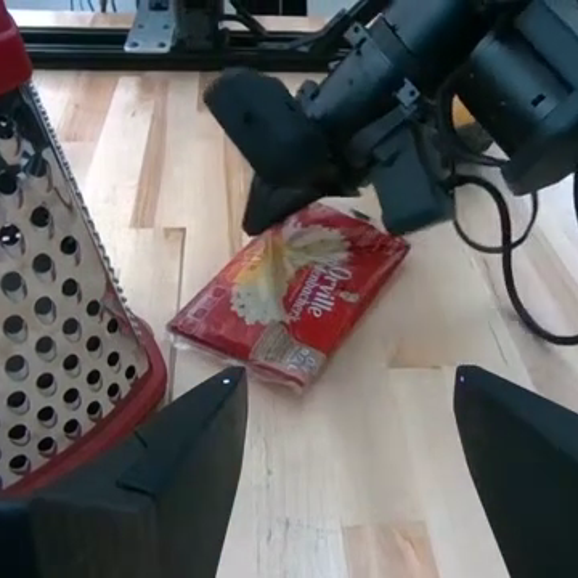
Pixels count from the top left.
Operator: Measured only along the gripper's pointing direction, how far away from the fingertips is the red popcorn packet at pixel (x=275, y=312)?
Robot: approximately 206 millimeters
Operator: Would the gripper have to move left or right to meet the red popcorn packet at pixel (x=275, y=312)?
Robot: left
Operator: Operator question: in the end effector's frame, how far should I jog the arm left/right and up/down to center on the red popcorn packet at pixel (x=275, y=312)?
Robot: 30 millimeters left, 67 millimeters down
